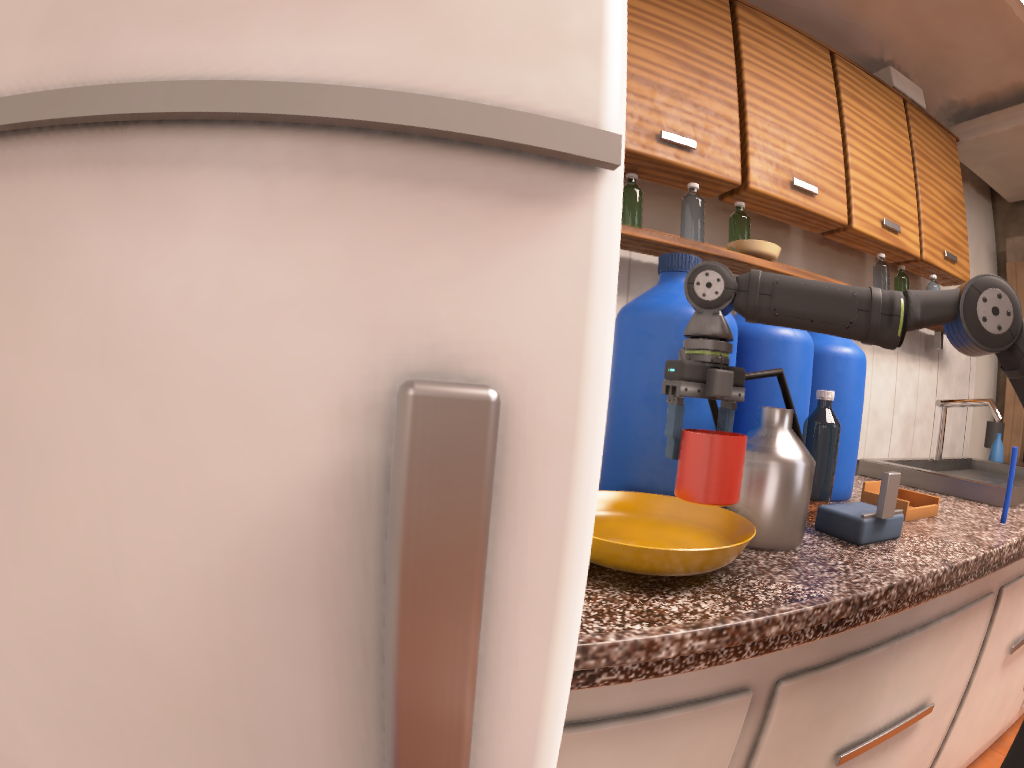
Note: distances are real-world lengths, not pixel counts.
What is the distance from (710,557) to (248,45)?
635 mm

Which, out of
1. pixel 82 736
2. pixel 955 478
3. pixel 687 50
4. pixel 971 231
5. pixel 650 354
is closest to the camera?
pixel 82 736

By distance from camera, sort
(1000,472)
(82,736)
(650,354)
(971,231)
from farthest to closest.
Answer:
(971,231), (1000,472), (650,354), (82,736)

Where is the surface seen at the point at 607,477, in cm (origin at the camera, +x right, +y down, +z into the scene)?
(16.8, 16.5, 90.7)

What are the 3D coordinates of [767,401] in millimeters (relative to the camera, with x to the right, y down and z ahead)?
(490, 34, 929)

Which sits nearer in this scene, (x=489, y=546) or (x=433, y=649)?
(x=433, y=649)

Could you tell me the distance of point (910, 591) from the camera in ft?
1.819

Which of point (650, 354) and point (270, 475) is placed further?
point (650, 354)

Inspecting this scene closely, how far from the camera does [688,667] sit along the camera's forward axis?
0.466 m

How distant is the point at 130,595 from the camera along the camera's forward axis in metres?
0.231

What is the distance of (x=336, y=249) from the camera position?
10.09 inches

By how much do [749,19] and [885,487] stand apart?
63.50 inches

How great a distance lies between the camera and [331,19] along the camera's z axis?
0.246 metres

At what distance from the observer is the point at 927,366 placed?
195.0cm

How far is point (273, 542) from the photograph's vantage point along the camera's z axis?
253 mm

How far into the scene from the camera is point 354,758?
0.267 metres

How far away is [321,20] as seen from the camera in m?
0.244

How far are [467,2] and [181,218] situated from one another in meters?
0.212

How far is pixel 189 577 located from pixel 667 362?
0.610 m

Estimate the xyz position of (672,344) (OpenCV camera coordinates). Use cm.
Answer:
(26.1, -6.4, 82.8)

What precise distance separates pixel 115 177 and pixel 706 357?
2.150ft

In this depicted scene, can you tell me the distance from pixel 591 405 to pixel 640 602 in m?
0.340

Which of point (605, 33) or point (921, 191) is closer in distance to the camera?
point (605, 33)
